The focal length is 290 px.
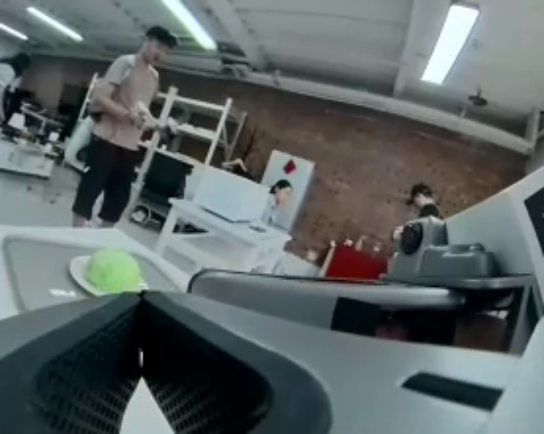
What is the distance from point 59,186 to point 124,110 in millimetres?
2338

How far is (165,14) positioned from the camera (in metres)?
3.264

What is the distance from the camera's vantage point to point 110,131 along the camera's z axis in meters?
1.717

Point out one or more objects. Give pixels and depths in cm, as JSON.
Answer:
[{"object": "cabbage", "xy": [112, 268], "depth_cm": 45.3}]

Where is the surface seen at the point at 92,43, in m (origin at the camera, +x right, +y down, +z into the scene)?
(-3.083, -3.165, 4.090)

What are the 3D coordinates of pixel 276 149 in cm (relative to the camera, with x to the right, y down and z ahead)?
(9.2, -90.8, 415.5)

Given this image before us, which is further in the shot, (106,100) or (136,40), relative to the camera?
(136,40)

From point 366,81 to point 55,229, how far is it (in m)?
4.324

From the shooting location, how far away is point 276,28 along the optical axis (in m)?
3.205

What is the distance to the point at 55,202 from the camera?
264.6 centimetres

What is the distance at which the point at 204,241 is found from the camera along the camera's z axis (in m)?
1.898

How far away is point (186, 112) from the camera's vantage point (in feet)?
14.221

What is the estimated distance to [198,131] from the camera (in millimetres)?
3778

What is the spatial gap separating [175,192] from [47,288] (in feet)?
11.026

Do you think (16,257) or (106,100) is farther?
(106,100)

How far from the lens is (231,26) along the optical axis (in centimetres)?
305.2

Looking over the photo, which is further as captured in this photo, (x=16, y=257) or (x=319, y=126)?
(x=319, y=126)

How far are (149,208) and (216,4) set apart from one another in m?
2.630
